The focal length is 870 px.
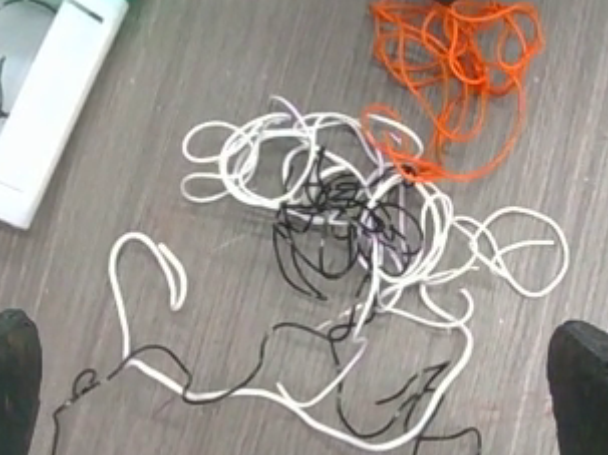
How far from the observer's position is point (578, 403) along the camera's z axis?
0.132 meters

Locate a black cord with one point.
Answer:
(338, 223)

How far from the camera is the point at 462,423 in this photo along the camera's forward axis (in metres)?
0.383

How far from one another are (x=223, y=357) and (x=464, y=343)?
4.35 inches

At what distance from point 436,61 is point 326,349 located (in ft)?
0.485

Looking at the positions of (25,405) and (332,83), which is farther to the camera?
(332,83)

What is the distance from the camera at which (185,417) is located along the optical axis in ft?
1.312

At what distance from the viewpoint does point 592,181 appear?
39.7 cm

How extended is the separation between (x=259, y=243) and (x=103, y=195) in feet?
0.272

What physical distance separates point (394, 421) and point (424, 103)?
5.90 inches

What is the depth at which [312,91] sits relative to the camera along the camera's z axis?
0.424 metres

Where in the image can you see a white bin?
(37, 145)

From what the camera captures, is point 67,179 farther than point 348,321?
Yes

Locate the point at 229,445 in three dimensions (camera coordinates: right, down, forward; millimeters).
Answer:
(-34, 99, 395)

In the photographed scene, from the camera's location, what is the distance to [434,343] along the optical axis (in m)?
0.391

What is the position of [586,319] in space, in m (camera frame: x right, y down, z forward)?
(0.126, 0.041, 0.385)

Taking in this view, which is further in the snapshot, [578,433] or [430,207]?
[430,207]

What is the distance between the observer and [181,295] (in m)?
0.406

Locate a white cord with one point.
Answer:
(247, 161)

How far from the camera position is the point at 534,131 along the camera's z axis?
15.99 inches
